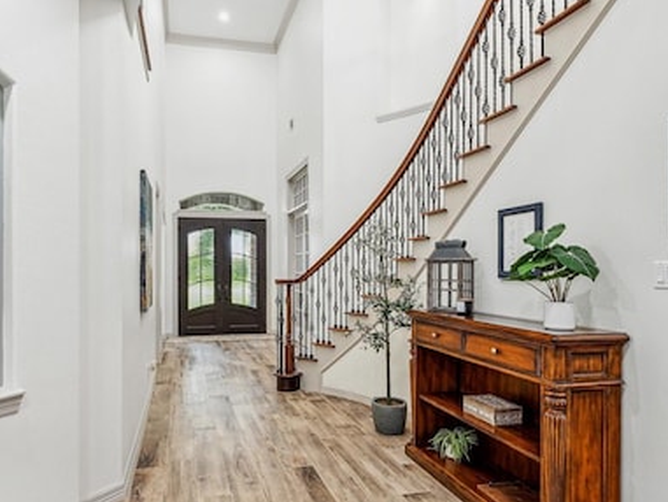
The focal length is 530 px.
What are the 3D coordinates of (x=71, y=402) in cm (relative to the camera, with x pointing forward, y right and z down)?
(253, -128, 73)

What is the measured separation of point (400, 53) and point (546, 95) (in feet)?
11.3

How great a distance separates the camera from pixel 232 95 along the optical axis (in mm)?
9221

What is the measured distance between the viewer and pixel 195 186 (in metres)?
9.04

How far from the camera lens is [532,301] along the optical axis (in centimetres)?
312

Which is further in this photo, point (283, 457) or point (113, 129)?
point (283, 457)

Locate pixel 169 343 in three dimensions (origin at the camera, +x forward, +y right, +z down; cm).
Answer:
(842, -266, 145)

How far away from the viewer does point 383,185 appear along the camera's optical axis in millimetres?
5997

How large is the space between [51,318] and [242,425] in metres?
2.24

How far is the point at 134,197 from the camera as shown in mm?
3555

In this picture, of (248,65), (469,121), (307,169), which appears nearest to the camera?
(469,121)

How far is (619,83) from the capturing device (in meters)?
2.42

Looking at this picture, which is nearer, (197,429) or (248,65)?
(197,429)

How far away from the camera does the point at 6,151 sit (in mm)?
2188

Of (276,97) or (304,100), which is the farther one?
(276,97)

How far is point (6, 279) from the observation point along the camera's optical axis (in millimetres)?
2219

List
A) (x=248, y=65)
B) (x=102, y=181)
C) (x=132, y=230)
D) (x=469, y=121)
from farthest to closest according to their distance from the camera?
(x=248, y=65)
(x=469, y=121)
(x=132, y=230)
(x=102, y=181)

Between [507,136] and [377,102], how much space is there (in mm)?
3078

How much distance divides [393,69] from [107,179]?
13.4 ft

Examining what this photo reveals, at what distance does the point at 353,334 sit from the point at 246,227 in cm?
474

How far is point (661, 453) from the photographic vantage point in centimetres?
235

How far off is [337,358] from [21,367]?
130 inches

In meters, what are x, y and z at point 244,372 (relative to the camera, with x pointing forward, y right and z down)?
(6.28, -1.07, 1.40)
